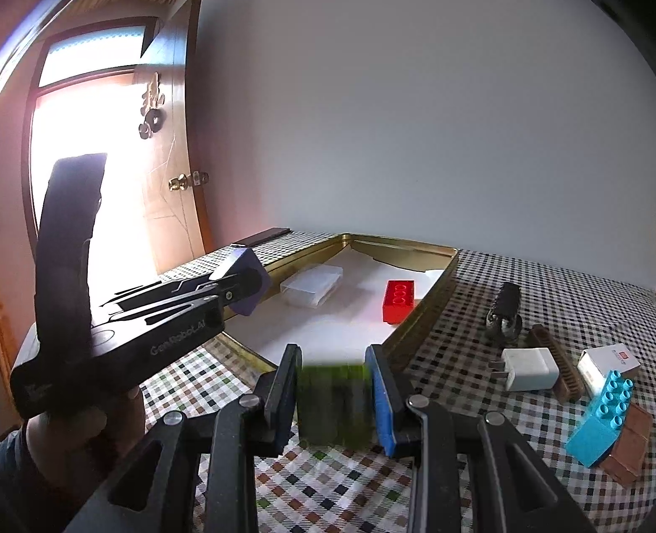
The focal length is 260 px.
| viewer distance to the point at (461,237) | 46.6 centimetres. |
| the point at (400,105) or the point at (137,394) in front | The point at (137,394). |
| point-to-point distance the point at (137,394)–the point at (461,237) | 53.8 centimetres. |
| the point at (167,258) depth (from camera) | 111.5 centimetres. |
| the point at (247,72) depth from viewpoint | 63.3 centimetres. |
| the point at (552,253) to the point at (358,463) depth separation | 23.3 centimetres. |
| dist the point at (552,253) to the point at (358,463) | 49.3 centimetres. |
